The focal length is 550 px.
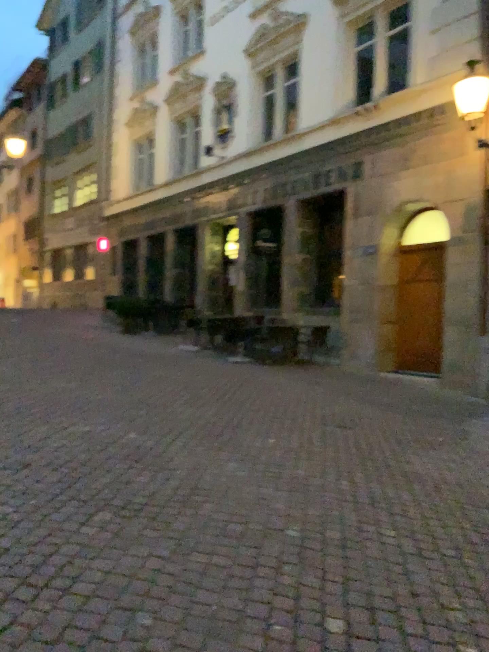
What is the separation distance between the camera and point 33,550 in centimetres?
263

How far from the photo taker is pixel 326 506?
3553 millimetres

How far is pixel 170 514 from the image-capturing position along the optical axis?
10.4 feet

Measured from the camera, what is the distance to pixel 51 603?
2.24 m

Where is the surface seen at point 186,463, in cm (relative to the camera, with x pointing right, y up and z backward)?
(-43, -109, -412)

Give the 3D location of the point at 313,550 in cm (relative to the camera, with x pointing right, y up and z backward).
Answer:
(37, -124, -293)

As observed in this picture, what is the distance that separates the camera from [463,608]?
99.1 inches

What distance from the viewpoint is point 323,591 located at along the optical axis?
2547 millimetres

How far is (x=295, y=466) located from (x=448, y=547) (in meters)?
1.43

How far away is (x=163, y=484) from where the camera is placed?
365 centimetres

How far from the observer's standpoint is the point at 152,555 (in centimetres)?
269

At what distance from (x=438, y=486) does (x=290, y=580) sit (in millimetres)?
2000

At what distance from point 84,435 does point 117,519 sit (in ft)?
5.34

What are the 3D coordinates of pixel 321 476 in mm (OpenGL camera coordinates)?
(588, -1195, -4148)

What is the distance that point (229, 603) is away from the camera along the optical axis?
2361mm
